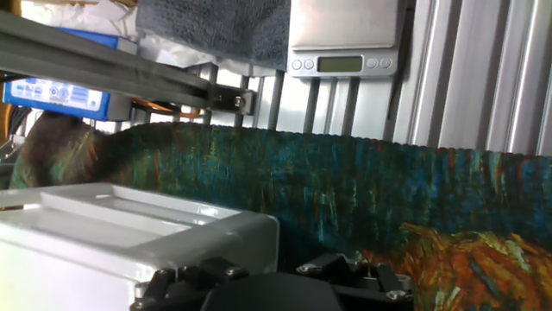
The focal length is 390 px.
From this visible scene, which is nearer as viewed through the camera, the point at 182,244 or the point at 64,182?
the point at 182,244

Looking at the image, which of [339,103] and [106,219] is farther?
[339,103]

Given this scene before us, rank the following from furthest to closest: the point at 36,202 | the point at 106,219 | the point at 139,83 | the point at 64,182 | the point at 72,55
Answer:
the point at 64,182 → the point at 36,202 → the point at 106,219 → the point at 139,83 → the point at 72,55

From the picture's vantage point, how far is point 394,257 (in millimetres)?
366

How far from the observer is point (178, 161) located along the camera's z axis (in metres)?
0.45

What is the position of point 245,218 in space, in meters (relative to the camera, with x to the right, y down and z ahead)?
(-0.032, 0.064, 0.379)

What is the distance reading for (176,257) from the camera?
24.1 cm

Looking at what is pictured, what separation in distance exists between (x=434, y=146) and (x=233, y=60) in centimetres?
22.0

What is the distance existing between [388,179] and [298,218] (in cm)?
9.8

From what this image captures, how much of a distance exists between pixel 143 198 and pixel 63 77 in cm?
22.3

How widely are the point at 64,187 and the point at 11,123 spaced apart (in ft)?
0.64

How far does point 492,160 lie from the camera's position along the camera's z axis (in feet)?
1.12

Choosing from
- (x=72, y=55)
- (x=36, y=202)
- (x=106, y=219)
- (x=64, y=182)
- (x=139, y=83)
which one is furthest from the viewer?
(x=64, y=182)

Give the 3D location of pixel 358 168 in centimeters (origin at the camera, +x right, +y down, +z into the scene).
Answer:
(7.8, 1.7, 38.0)

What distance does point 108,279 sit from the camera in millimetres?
231

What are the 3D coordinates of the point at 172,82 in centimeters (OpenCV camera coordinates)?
(-9.3, -6.1, 34.3)

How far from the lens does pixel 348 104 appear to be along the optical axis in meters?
0.39

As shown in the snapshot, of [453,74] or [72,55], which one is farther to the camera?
[453,74]

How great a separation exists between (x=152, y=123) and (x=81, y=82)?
0.628ft

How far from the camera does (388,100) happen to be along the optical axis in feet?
1.23

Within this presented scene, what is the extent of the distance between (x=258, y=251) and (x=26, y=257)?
0.18 m

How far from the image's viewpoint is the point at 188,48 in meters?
0.42

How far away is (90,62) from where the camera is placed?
0.26 meters
